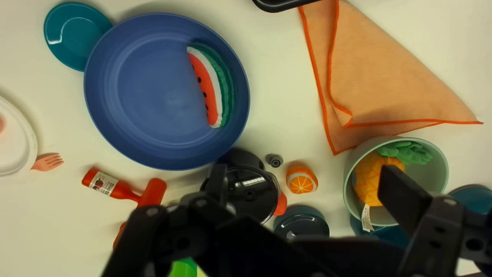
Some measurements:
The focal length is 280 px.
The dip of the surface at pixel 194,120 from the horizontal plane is 2°.
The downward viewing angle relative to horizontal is 64°.
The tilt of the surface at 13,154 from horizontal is 3°.
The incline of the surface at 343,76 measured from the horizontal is 3°.
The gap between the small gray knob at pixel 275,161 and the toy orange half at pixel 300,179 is 0.016 m.
